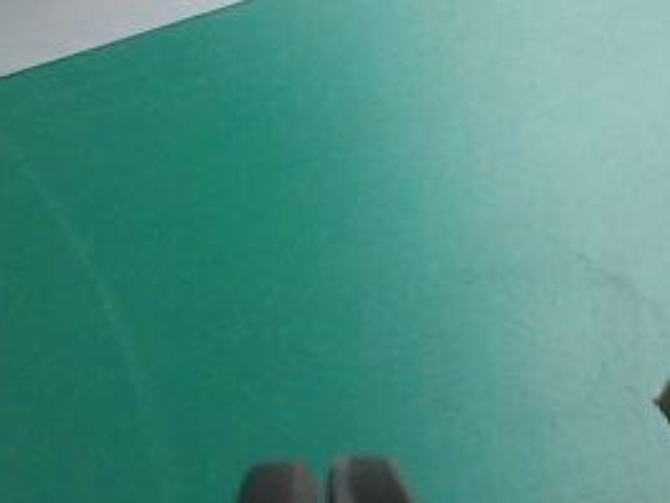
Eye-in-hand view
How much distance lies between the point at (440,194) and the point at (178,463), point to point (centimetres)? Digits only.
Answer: 17.2
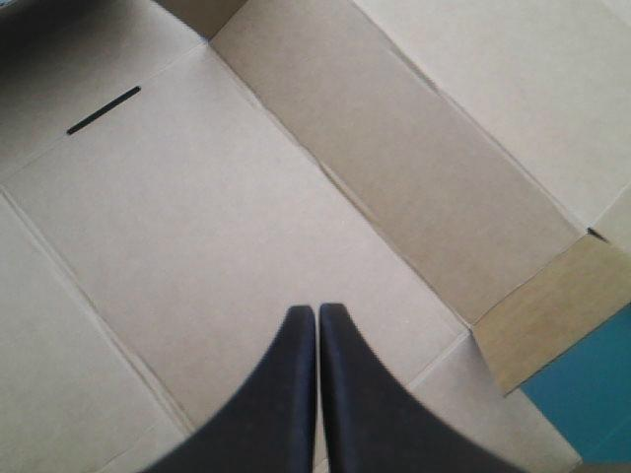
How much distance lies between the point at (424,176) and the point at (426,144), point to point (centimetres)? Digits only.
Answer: 2.4
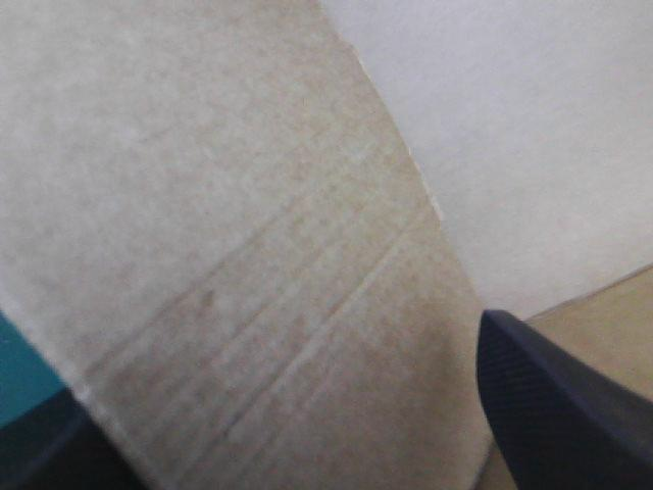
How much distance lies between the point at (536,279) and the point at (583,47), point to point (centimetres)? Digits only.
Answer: 7.5
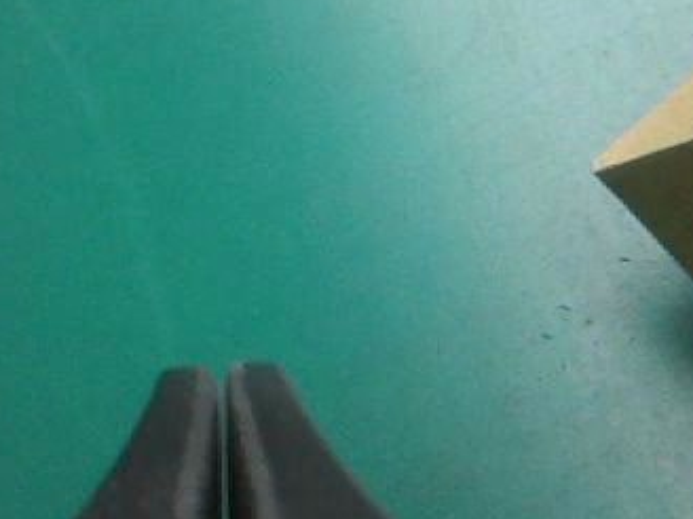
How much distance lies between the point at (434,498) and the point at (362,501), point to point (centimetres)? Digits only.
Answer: 34.6
